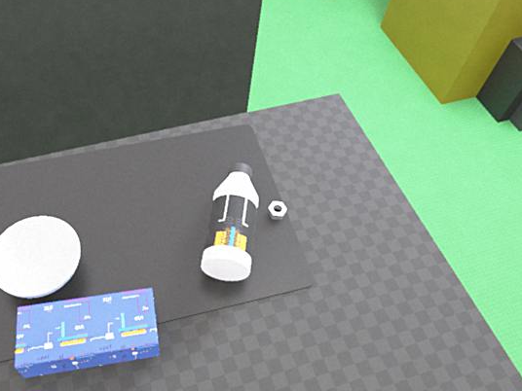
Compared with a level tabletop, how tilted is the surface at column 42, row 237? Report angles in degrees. around 47°
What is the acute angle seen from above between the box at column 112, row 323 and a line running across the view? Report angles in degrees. around 13°
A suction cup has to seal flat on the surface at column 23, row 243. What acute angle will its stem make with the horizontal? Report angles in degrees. around 42°
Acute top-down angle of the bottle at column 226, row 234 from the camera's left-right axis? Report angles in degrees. around 84°
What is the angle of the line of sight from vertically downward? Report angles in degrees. around 34°
